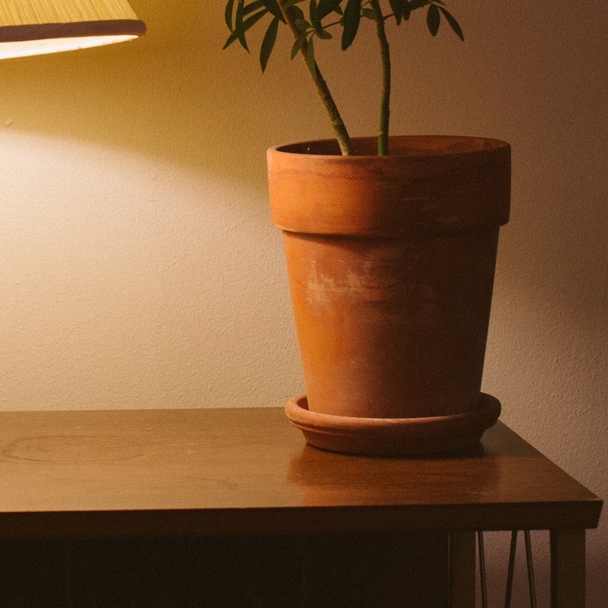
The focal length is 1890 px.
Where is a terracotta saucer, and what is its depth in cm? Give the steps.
Location: (392, 429)
Endpoints: (299, 429), (496, 419)
Apparent span = √((496 − 299)² + (429 − 419)²) = 197 px
Real span ≈ 16.0 cm
Depth = focal length × real span / apparent span = 1890 × 16.0 / 197 = 153.5 cm
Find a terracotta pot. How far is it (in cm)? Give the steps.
Location: (392, 270)
Endpoints: (392, 139), (392, 417)
Apparent span = 417 − 139 = 278 px
Real span ≈ 22.5 cm
Depth = focal length × real span / apparent span = 1890 × 22.5 / 278 = 153.0 cm
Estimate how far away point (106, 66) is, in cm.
180.3
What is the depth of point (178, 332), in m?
1.80
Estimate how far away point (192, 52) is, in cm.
180.5
